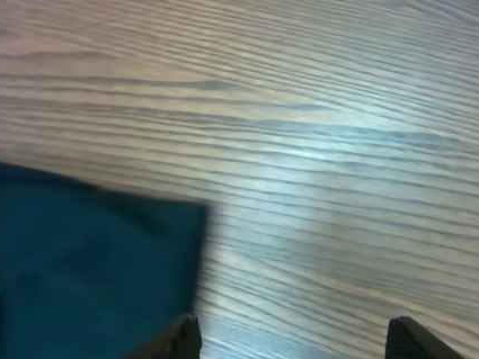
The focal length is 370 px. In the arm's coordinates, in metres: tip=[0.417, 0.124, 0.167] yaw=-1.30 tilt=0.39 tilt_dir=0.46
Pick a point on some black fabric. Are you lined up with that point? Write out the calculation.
Black fabric: at (68, 257)
Where the gripper would land: (311, 237)
Offset right in the picture: about -0.194 m
Offset up in the picture: about -0.020 m
Picture right, in the arm's axes = (cos(yaw), sin(yaw)) = (cos(-1.30), sin(-1.30)) = (0.267, -0.964)
Picture up, in the arm's axes = (-sin(yaw), cos(yaw)) = (0.964, 0.267)
Move = offset right * picture right + offset up * picture up = -0.194 * (0.267, -0.964) + (-0.020) * (0.964, 0.267) = (-0.071, 0.182) m
Target = tip + move = (0.417, 0.124) + (-0.071, 0.182) = (0.346, 0.306) m
Distance to move = sqrt((-0.071)^2 + 0.182^2) = 0.195 m
Lined up (within 0.02 m)? 0.195 >= 0.02, so no
